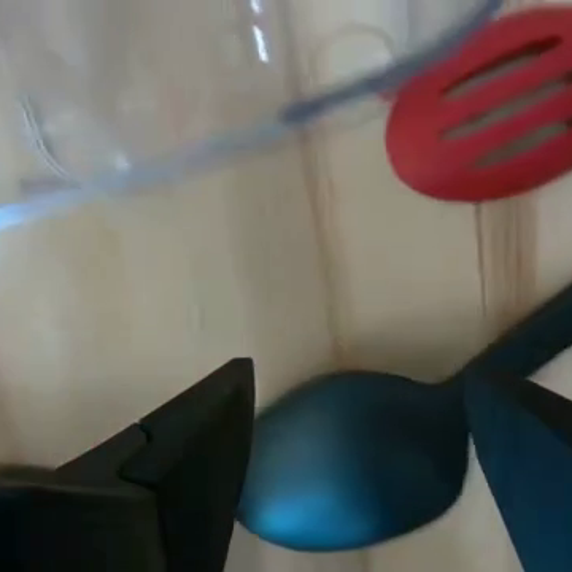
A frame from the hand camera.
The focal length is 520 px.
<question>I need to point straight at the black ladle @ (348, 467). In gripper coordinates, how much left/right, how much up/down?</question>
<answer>right 1 millimetre, down 62 millimetres</answer>
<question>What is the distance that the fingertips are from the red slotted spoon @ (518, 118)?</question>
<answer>106 millimetres</answer>
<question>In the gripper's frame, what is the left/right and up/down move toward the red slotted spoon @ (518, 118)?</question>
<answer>right 54 millimetres, up 51 millimetres</answer>
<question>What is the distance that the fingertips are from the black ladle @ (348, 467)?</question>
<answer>78 millimetres</answer>
